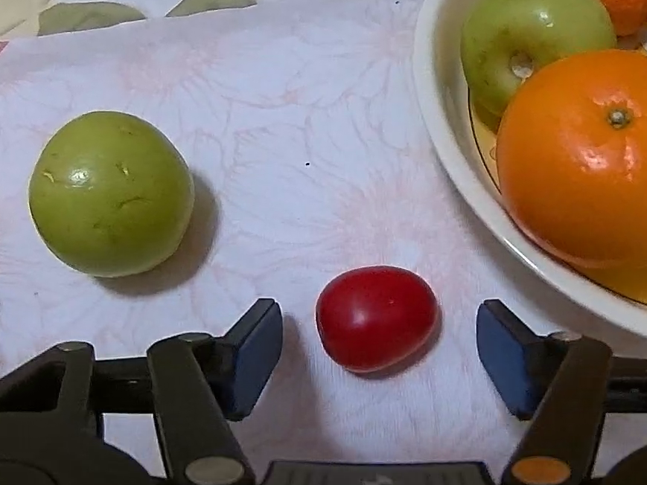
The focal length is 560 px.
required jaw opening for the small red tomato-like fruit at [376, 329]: 0.03 m
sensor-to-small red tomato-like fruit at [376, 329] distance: 0.15 m
